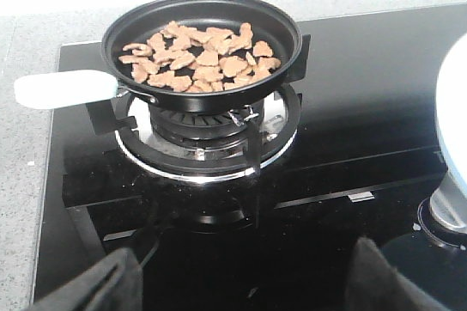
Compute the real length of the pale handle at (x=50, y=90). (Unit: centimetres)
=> Best guess, 6.2 centimetres.
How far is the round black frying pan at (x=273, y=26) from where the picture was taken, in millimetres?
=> It's roughly 391 millimetres from the lens.
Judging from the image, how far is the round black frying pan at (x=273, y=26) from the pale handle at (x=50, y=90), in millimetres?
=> Approximately 216 millimetres.
